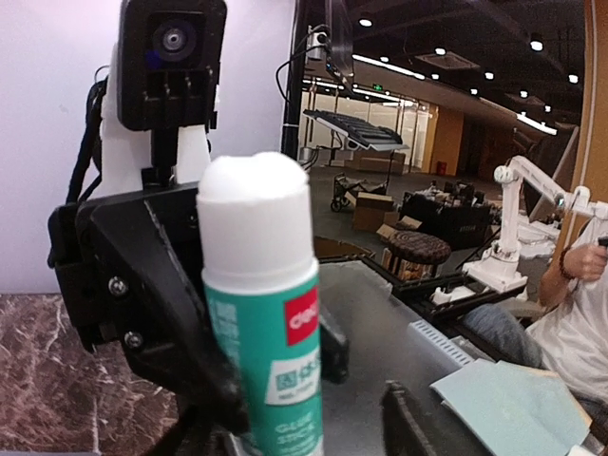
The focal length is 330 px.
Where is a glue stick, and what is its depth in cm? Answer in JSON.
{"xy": [260, 273], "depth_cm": 5.6}
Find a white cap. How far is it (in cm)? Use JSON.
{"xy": [254, 199], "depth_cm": 5.4}
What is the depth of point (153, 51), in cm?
8.8
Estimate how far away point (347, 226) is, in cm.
372.4
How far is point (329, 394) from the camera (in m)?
0.427
